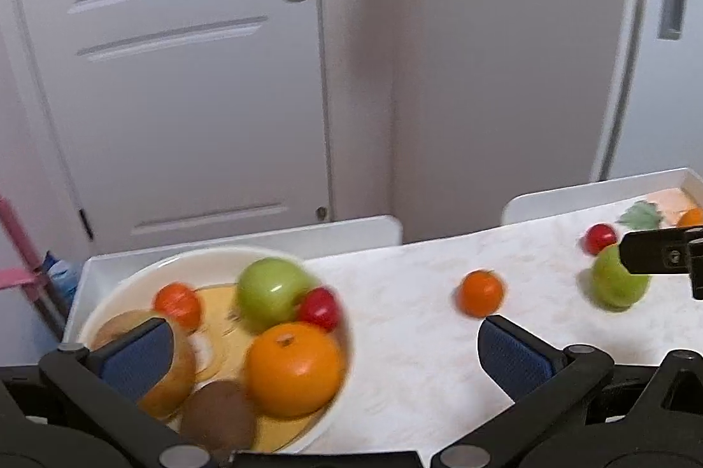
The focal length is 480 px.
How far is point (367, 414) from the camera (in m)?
0.292
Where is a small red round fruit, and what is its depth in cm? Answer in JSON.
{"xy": [598, 236], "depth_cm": 39.3}
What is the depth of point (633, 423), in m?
0.061
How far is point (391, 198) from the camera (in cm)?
150.1
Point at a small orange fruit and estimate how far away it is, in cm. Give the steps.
Position in the image: (294, 365)
Edge pixels: (243, 370), (344, 370)
Apparent span = 344 - 243 = 101 px
Actual span ~ 6.1 cm
Distance = focal length * actual span / apparent span = 480 * 6.1 / 101 = 29.0 cm
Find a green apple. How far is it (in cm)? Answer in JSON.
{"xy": [616, 288], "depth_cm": 32.8}
